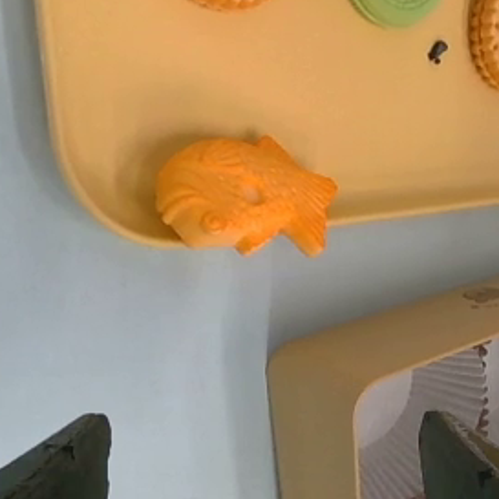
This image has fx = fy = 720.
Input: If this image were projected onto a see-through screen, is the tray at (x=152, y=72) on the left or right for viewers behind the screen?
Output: Right.
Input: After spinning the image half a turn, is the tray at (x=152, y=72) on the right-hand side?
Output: Yes.
